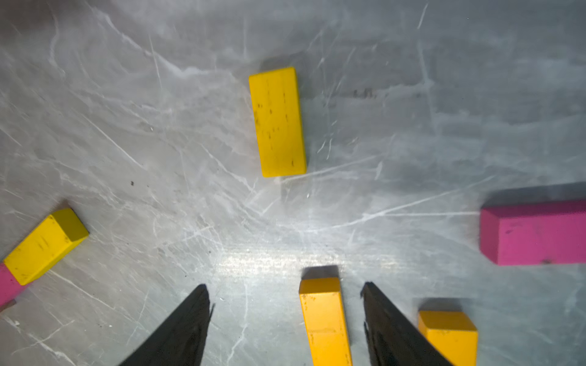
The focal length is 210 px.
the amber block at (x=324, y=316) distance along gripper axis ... 2.8 centimeters.
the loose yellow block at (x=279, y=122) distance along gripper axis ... 6.5 centimeters.
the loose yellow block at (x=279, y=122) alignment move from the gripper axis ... Left 0.6 centimeters and up 6.0 centimeters.
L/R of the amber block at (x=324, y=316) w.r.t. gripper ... Right.
